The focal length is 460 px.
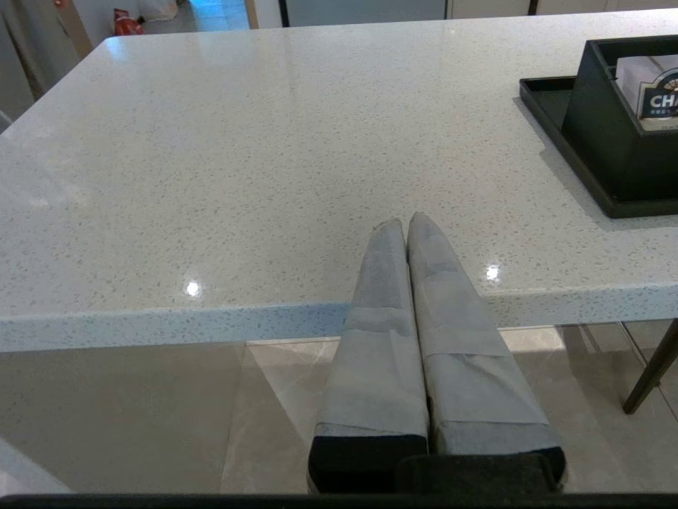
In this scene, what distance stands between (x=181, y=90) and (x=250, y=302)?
395mm

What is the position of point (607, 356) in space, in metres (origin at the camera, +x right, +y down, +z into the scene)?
(0.767, 0.291, 1.262)

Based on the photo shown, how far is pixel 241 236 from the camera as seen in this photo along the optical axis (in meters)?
0.38

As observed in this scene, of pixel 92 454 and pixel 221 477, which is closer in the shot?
pixel 92 454

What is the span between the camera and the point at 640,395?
43.10 inches

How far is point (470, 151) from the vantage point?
452mm

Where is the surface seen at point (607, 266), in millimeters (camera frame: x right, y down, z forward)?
(196, 8, 325)

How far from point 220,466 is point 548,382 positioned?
872 millimetres

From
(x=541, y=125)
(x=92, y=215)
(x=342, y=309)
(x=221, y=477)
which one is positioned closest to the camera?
(x=342, y=309)

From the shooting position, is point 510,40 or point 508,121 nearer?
point 508,121

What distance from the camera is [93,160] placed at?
0.48 metres

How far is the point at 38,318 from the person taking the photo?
1.092 feet

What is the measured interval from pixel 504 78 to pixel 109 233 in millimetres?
486

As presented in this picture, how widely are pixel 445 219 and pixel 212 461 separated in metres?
0.89

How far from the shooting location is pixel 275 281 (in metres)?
0.34

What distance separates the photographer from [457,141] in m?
0.47

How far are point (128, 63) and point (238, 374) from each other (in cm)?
85.6

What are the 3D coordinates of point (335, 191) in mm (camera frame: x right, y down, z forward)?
(-2, -57, 415)

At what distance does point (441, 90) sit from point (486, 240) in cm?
28.1

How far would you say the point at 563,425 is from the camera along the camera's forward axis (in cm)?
113.3

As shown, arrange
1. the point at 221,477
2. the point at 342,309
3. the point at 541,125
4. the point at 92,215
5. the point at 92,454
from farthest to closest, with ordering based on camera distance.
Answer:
the point at 221,477, the point at 92,454, the point at 541,125, the point at 92,215, the point at 342,309

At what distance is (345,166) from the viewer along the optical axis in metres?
0.44

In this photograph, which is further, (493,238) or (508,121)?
(508,121)
